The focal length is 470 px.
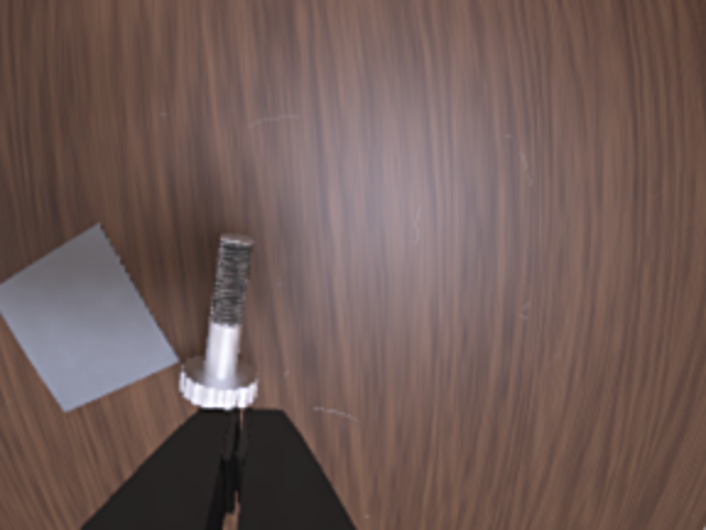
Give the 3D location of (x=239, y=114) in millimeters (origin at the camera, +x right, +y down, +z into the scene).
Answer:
(-53, -71, 208)

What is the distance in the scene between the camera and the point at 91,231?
0.678 ft

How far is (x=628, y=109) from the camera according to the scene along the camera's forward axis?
0.24m

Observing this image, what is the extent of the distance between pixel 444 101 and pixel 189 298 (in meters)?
0.16

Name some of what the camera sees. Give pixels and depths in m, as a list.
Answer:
- tile (84, 320): 0.217 m
- bolt (224, 334): 0.206 m

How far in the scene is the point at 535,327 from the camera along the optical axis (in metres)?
0.27

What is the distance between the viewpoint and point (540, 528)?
31.7 cm

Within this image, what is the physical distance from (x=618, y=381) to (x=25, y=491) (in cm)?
41.7

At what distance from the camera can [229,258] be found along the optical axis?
7.79 inches

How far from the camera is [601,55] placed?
9.15 inches

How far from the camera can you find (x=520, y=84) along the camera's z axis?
0.23 meters

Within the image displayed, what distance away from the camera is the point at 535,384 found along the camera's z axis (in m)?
0.28

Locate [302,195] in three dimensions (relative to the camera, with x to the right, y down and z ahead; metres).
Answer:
(-0.024, -0.034, 0.223)
